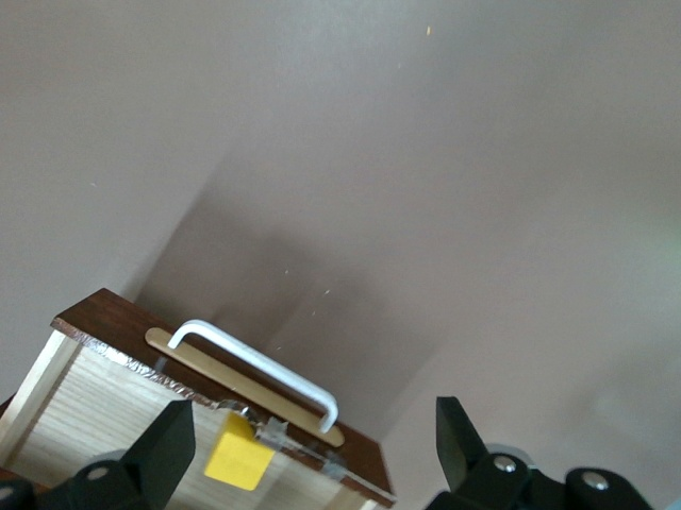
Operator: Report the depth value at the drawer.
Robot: 39.5 cm.
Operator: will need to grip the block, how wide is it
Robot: 5.1 cm.
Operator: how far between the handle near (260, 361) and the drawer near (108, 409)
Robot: 16.7 cm.
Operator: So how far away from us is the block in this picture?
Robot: 36.3 cm.
